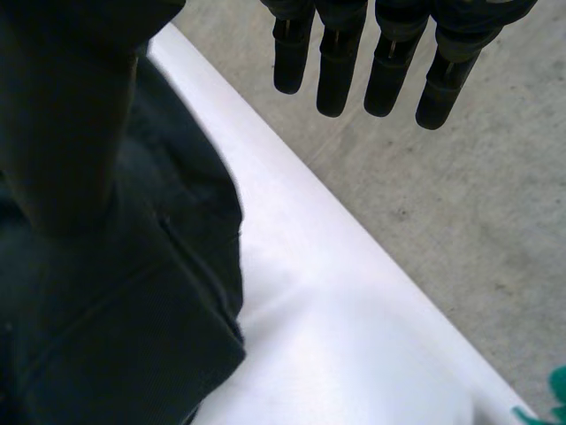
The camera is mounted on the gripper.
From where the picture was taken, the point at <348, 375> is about 33.5 cm away.
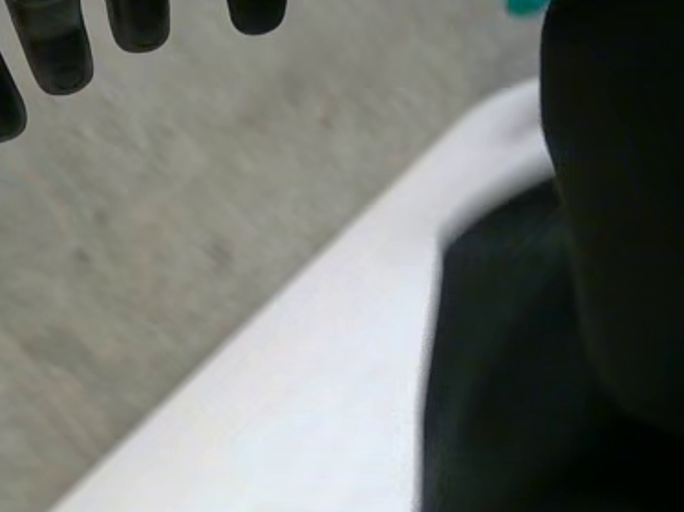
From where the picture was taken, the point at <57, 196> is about 60.6 cm away.
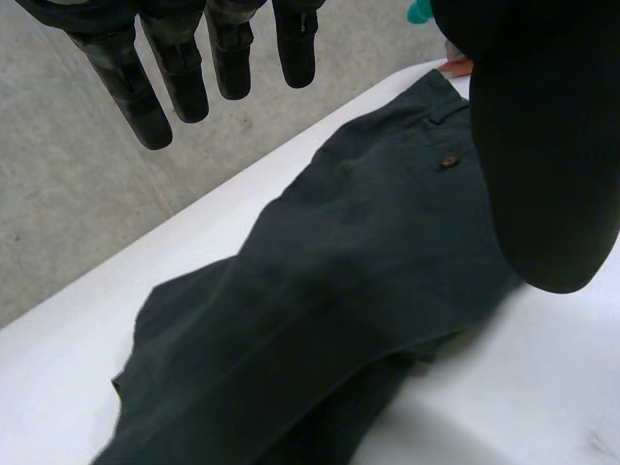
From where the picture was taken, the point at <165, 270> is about 49.6 cm away.
